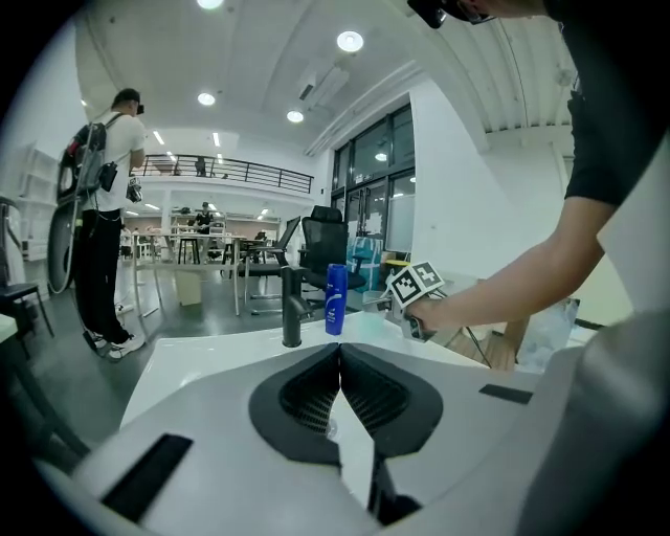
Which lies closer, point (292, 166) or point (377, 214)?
point (377, 214)

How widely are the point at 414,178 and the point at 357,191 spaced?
173.2 cm

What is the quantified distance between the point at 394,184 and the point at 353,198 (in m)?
1.397

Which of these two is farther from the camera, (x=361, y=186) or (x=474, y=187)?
(x=361, y=186)

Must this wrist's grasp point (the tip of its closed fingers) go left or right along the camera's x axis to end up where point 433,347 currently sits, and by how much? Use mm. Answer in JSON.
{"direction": "right", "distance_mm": 239}

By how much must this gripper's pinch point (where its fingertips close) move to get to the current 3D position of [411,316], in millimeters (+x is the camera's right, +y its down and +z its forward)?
(153, 54, 200)

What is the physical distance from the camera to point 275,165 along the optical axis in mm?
5059

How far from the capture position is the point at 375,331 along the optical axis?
1.361 ft

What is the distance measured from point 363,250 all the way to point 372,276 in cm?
42.7

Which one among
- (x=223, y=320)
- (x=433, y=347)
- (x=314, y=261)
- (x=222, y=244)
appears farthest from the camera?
(x=222, y=244)

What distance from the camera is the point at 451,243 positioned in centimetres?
208.0

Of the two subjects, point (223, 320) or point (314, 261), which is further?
point (314, 261)

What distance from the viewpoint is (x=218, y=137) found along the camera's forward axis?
3.823 meters

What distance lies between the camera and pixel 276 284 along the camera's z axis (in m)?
2.611

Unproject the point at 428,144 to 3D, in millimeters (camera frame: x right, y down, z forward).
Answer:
(1648, -2168, 2174)

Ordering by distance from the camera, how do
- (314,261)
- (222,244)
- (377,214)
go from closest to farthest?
(314,261) → (222,244) → (377,214)

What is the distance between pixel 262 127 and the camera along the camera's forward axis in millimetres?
4123

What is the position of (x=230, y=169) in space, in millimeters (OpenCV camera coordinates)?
(-3663, -3387, 4395)

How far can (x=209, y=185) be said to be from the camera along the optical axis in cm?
384.6

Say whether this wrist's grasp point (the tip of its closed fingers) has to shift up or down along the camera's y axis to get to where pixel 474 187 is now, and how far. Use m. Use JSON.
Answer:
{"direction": "up", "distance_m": 1.183}

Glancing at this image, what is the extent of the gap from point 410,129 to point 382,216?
7.289 ft

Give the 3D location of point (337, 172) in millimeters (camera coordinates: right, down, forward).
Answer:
(49, -3340, 5129)

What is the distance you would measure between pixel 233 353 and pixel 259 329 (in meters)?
1.007

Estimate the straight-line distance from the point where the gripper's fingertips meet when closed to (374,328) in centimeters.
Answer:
35.7

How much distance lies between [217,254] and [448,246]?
6508 mm

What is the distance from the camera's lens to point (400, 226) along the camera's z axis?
321.5 centimetres

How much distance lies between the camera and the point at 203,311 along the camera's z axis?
3.966 feet
